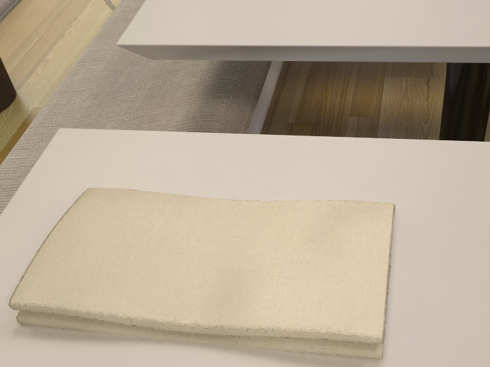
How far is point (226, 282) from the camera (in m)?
0.450
